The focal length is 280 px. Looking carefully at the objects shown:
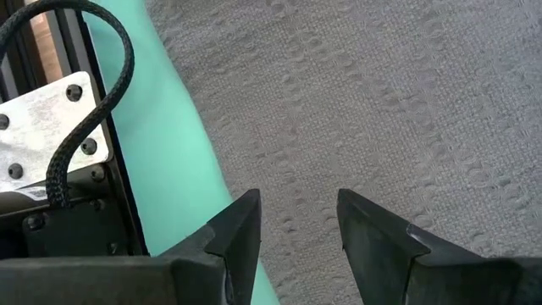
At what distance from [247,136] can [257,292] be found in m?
0.09

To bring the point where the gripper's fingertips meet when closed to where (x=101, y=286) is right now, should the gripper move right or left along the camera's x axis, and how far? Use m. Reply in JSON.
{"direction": "left", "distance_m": 0.033}

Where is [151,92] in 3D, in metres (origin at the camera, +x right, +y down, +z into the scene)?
(-0.078, -0.040, 0.175)

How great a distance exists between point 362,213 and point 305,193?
74 mm

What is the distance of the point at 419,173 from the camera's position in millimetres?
140

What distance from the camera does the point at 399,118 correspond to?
139 millimetres

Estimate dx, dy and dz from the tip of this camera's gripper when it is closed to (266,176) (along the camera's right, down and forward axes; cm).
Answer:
(-1.4, -0.7, 5.1)

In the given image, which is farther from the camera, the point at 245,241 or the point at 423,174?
the point at 423,174

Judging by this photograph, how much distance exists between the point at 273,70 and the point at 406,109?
0.242 feet

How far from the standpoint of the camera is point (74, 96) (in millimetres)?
137

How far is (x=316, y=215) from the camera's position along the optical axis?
15.4 cm

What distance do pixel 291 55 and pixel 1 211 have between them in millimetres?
147

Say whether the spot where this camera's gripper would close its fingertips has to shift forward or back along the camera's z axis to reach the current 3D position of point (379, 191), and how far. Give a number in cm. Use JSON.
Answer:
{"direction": "forward", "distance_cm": 3.5}

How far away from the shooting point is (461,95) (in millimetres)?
133

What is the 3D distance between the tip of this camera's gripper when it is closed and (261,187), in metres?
0.05

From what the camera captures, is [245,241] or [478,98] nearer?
[245,241]

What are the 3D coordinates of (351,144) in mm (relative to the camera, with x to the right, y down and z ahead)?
(41, -6, 145)

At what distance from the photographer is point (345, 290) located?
0.499 ft

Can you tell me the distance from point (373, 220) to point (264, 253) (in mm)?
101

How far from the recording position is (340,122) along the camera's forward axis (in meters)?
0.15

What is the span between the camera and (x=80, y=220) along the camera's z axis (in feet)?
0.39

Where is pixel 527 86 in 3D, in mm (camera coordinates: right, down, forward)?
(118, -32, 127)

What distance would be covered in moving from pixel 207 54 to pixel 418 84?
4.70 inches

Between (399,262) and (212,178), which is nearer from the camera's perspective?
(399,262)

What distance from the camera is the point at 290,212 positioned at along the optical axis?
0.16 m
